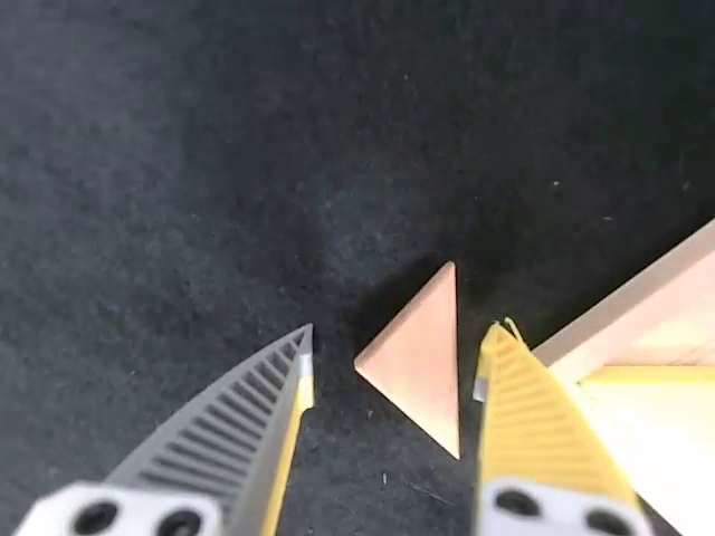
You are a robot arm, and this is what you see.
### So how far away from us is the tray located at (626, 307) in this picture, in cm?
About 14 cm.

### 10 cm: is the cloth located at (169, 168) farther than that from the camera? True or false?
True.

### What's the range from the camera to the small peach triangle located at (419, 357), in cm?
Depth: 14 cm.

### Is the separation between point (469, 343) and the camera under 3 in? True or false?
False.

